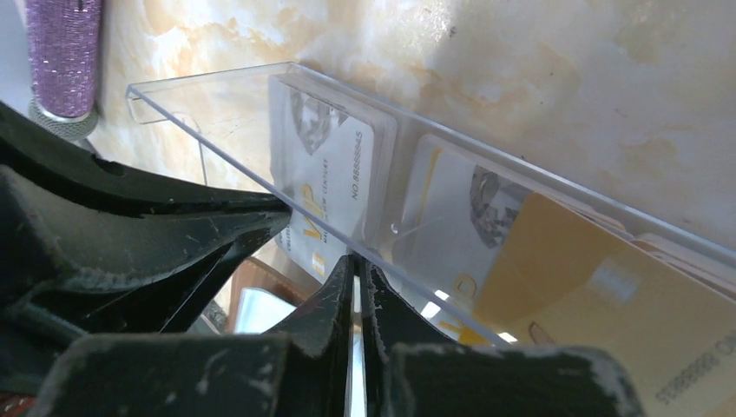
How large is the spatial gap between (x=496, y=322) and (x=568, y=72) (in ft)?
0.239

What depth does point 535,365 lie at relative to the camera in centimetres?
3.2

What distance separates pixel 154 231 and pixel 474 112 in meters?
0.094

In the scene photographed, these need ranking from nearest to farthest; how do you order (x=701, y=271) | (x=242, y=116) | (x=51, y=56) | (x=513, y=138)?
1. (x=701, y=271)
2. (x=513, y=138)
3. (x=242, y=116)
4. (x=51, y=56)

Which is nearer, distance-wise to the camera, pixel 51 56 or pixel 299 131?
pixel 299 131

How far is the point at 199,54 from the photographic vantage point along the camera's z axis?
0.648 ft

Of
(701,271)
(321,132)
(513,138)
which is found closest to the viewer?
(701,271)

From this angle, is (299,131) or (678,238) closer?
(678,238)

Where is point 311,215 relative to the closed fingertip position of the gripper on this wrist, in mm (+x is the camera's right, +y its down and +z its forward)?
(-19, -19, 1)

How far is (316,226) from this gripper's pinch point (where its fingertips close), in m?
0.024

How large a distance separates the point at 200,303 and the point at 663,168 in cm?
15.2

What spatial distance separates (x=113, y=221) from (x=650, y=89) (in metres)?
0.123

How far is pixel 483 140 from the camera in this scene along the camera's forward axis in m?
0.110

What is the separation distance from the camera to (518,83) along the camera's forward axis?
0.097m

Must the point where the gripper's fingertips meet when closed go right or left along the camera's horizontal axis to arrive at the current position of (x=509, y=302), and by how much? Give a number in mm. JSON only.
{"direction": "right", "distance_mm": 45}

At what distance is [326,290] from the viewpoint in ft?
0.343

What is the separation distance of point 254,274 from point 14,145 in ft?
0.451

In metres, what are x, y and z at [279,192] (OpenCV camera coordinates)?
(-0.037, -0.008, 0.156)

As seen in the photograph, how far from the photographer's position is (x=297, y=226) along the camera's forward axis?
0.167 metres

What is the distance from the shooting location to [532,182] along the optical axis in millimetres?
101

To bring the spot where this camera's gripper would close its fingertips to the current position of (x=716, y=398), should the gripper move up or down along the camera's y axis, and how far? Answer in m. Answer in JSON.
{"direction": "down", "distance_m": 0.021}

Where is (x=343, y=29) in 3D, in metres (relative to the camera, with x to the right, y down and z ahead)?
(-0.009, -0.062, 0.128)

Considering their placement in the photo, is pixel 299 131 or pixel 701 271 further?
pixel 299 131

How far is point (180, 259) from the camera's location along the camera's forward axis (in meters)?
0.099

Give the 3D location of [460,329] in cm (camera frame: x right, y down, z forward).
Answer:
(3.1, 4.0, 12.8)

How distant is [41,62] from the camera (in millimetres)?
271

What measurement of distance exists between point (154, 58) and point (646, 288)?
0.275m
